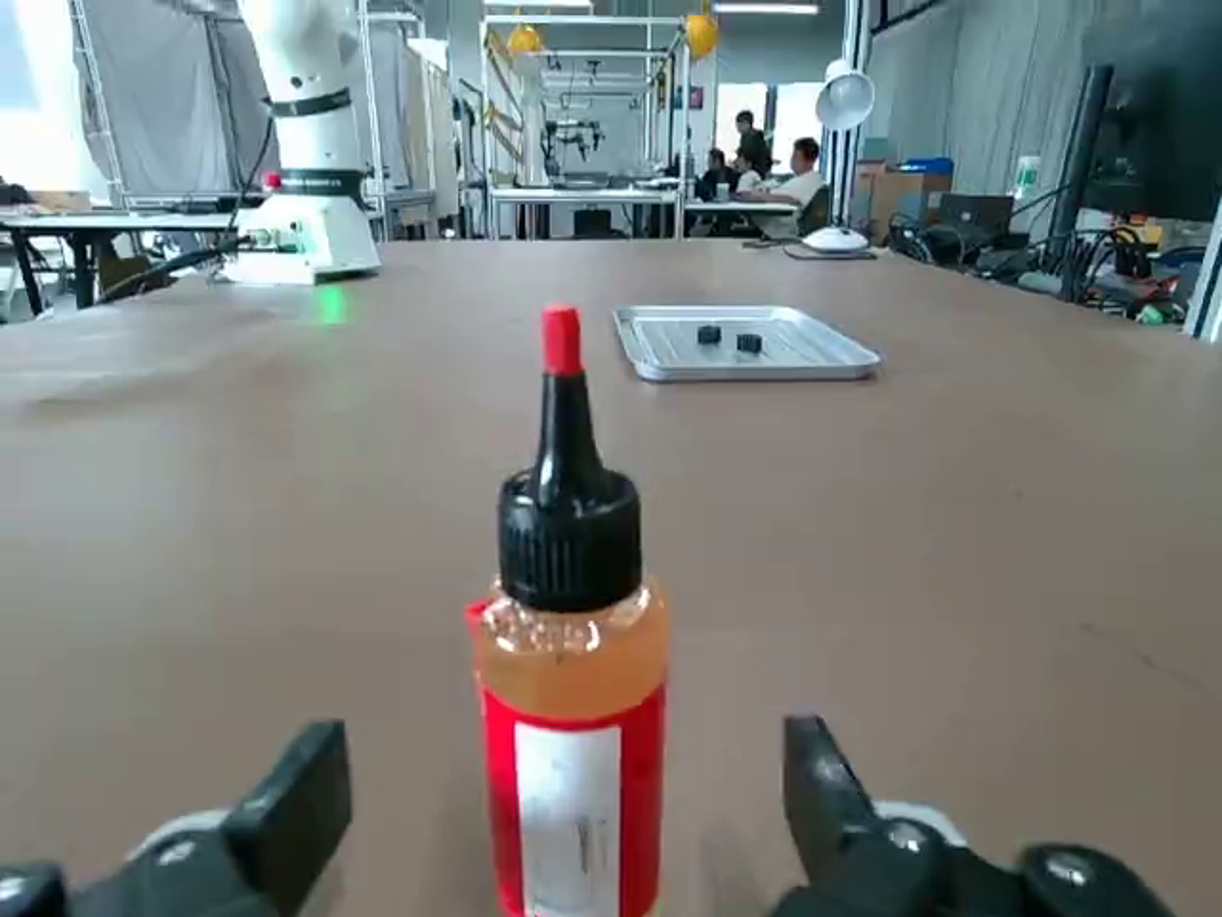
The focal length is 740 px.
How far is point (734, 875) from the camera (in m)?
0.167
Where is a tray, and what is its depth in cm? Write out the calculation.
Location: (804, 348)
Opposite edges: (623, 343), (860, 343)
Span in pixels = 860 - 623 = 237 px
Real span ≈ 20.1 cm
Depth = focal length * real span / span in pixels = 740 * 20.1 / 237 = 62.8 cm
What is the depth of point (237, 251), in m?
1.026
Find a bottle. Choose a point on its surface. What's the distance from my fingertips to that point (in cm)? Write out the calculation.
Where the fingertips would meet: pixel (573, 721), depth ≈ 15.6 cm
Bottle: pixel (569, 631), depth ≈ 11.3 cm
Ahead = object depth - fingertip depth = 11.3 - 15.6 = -4.3 cm
Right of the fingertips ≈ 0.2 cm
Down from the fingertips ≈ -2.9 cm
Distance = sqrt(ahead^2 + right^2 + down^2) = sqrt((-4.3)^2 + 0.2^2 + (-2.9)^2) = 5.2 cm
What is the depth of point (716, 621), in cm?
26.2
